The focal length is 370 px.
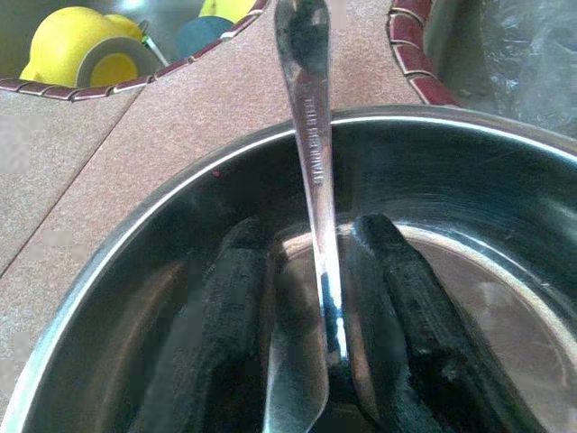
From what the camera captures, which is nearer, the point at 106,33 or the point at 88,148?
the point at 88,148

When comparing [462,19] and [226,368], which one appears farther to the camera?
[462,19]

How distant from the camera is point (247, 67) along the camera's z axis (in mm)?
164

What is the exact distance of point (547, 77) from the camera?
27.8cm

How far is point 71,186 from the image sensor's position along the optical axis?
0.152 m

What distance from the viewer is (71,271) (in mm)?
130

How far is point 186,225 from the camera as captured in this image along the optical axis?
106 millimetres

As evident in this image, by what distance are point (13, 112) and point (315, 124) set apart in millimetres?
179

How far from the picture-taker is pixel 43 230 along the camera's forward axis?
0.143 m

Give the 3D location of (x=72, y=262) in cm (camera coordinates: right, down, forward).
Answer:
(-7.9, 1.9, 13.2)

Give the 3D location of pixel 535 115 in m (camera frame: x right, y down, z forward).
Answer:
(0.199, -0.077, 0.291)

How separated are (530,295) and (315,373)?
66 mm

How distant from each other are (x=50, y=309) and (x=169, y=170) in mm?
64

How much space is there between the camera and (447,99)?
136 millimetres

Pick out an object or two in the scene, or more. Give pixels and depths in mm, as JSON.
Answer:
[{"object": "metal utensil", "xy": [306, 135], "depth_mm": 101}]

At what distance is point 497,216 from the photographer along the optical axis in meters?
0.105

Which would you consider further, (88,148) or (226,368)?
(88,148)
